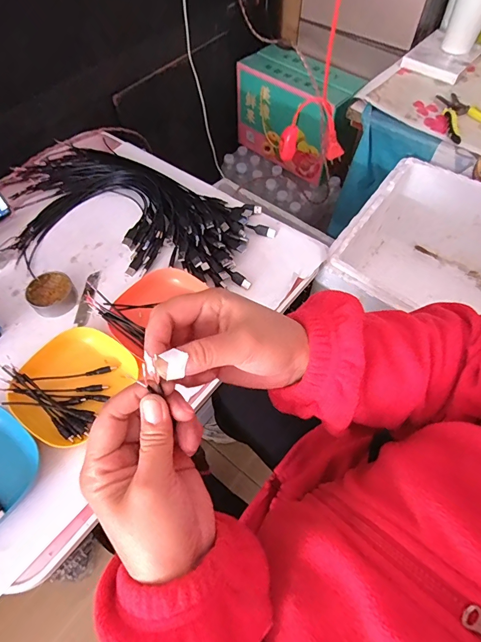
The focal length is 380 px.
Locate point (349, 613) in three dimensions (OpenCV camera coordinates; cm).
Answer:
(6.3, 16.9, 21.8)

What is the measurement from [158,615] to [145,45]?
0.93m

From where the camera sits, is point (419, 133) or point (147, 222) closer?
point (147, 222)

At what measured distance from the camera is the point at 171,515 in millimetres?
220

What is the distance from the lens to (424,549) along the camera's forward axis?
0.700 ft

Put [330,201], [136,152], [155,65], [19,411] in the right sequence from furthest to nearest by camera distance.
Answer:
[330,201], [155,65], [136,152], [19,411]

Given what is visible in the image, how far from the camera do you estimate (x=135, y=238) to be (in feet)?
2.01

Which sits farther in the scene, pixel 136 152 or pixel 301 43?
pixel 301 43

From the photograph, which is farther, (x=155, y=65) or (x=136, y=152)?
(x=155, y=65)

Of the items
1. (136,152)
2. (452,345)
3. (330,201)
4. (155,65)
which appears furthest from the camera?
(330,201)

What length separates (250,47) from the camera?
97.1 cm

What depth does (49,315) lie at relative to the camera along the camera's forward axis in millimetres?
542

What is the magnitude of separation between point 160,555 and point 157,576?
1.2 centimetres

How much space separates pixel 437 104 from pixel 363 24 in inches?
12.24

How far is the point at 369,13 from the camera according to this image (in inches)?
34.27

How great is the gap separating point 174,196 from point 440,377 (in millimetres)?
495

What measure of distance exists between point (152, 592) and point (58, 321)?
1.375ft

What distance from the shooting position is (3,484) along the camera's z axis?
42.4 cm

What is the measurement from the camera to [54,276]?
1.830ft

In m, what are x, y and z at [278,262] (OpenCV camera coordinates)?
(0.059, -0.091, 0.591)

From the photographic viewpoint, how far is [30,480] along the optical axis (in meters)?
0.43

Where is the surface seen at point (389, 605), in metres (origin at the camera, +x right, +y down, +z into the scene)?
(0.078, 0.148, 0.196)

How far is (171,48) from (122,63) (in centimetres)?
11.5
